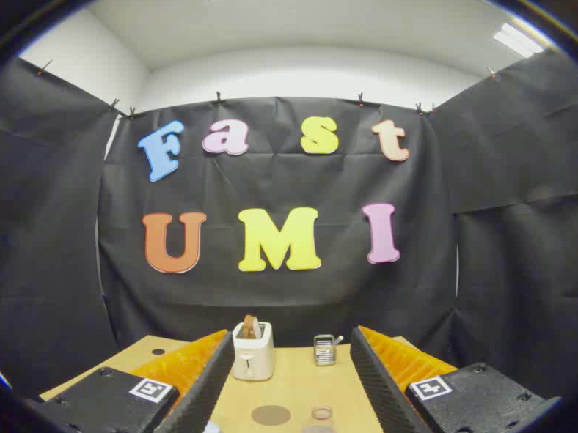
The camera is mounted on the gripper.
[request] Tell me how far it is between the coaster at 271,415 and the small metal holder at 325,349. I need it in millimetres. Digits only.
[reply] 339
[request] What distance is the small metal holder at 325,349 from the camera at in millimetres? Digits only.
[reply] 674
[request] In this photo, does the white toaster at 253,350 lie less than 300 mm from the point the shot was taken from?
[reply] No.
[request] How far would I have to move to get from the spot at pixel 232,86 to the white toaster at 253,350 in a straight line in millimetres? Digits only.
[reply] 1536
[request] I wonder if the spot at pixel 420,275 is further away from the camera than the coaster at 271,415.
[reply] Yes.
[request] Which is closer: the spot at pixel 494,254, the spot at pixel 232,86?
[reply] spot at pixel 494,254
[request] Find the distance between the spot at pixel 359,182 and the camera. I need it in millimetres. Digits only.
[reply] 1080
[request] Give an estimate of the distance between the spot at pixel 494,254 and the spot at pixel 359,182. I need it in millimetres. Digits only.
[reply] 755
